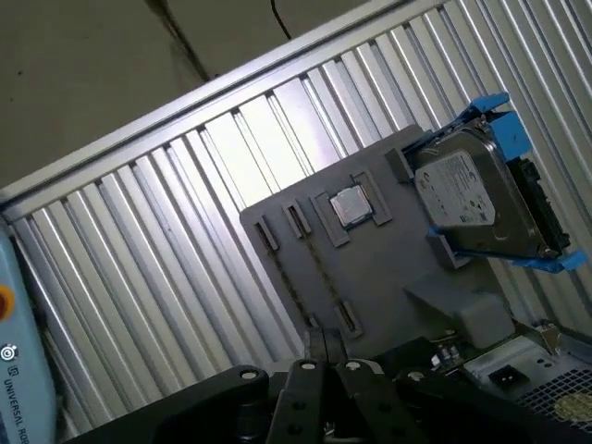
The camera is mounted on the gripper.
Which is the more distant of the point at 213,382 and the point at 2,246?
the point at 2,246
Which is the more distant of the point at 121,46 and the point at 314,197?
the point at 121,46
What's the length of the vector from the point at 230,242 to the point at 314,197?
about 9.7 centimetres
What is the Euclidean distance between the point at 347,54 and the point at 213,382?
about 35.7 centimetres
